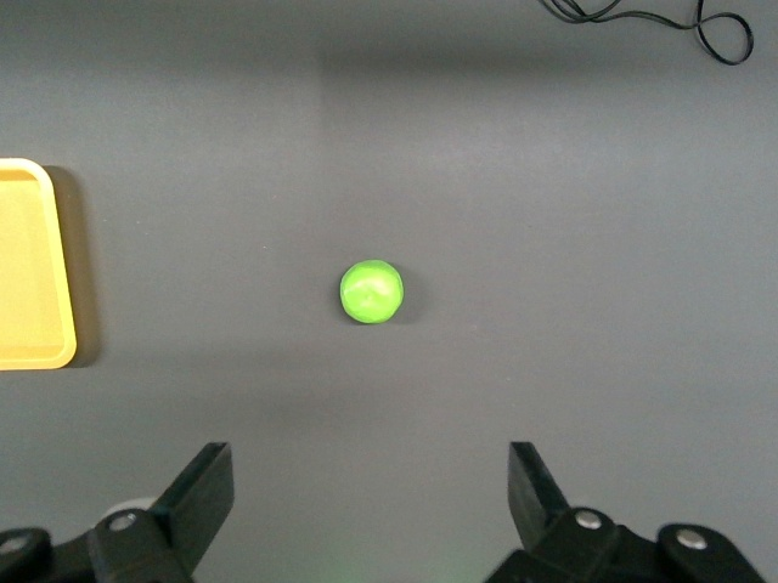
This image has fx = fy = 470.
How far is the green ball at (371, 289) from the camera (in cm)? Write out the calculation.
Real span ≈ 7.5 cm
Edge pixels: (371, 260), (371, 323)
Span in pixels = 323 - 260 = 63 px
Distance = focal length × real span / span in pixels = 470 × 7.5 / 63 = 56.0 cm
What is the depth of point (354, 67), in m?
0.57
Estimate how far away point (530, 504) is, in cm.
12.2
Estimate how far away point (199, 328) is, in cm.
62.5
